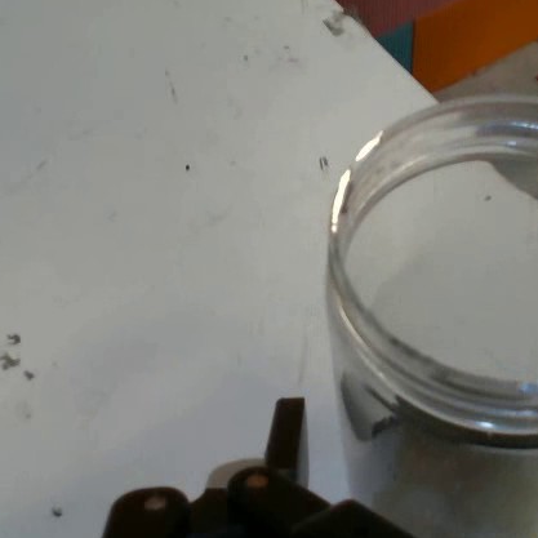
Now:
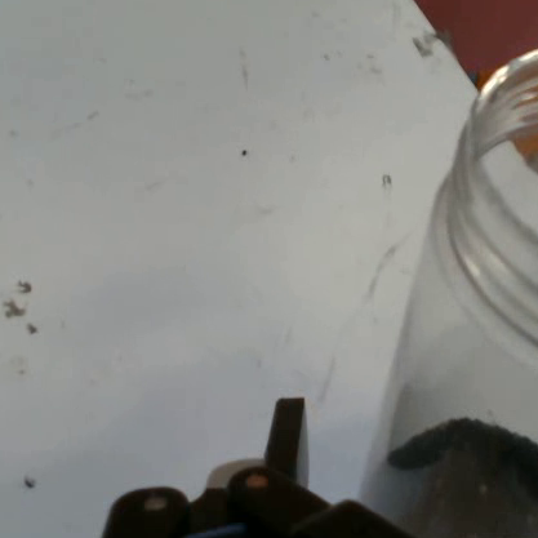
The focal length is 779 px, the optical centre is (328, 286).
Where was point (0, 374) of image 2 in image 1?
[9, 422]
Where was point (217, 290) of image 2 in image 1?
[188, 302]
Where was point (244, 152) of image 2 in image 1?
[187, 167]
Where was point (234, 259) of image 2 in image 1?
[197, 270]
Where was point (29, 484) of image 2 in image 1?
[56, 513]
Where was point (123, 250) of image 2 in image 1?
[95, 285]
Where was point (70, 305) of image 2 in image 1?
[58, 345]
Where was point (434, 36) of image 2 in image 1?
[342, 14]
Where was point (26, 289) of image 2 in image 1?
[15, 341]
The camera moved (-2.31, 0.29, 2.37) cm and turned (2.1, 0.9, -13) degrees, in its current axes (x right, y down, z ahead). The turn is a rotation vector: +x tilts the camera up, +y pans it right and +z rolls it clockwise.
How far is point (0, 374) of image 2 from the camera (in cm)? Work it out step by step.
Same point in image 1: (9, 422)
Lens distortion: small
Corrected for the turn = (9, 422) rotated by (-2.1, -0.9, 13) degrees = (-33, 375)
Disparity in x = -33 - 0 = -33 px
Pixels from centre = -33 - 328 = -361 px
Depth = (focal length · move right - pixels from centre · move ahead) / disparity = (779 · (-2.31) - (-361) · 2.37) / (-33) = (-1799.49 - (-855.57)) / (-33) = -943.92 / (-33) = 28.6 cm
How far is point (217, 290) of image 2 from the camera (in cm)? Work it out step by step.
Same point in image 1: (188, 302)
Lens distortion: small
Corrected for the turn = (188, 302) rotated by (-2.1, -0.9, 13) degrees = (172, 297)
Disparity in x = 172 - 217 = -45 px
Pixels from centre = 172 - 328 = -156 px
Depth = (focal length · move right - pixels from centre · move ahead) / disparity = (779 · (-2.31) - (-156) · 2.37) / (-45) = (-1799.49 - (-369.72)) / (-45) = -1429.77 / (-45) = 31.8 cm
